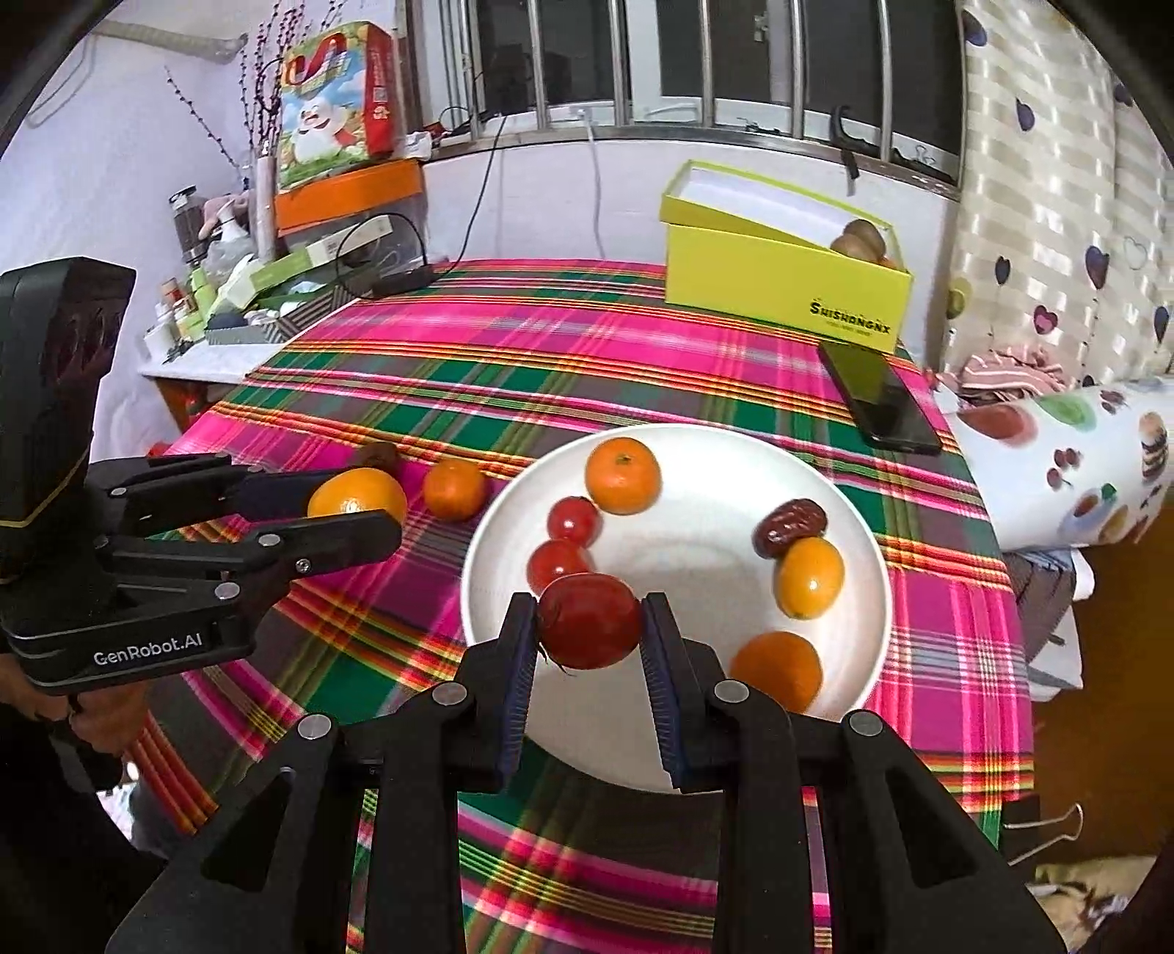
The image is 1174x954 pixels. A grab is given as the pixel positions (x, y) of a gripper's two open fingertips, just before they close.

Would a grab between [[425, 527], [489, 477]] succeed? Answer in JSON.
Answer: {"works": true}

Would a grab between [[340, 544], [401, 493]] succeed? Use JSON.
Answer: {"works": false, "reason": "misses"}

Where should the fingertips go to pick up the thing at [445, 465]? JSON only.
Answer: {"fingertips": [[412, 518], [504, 486]]}

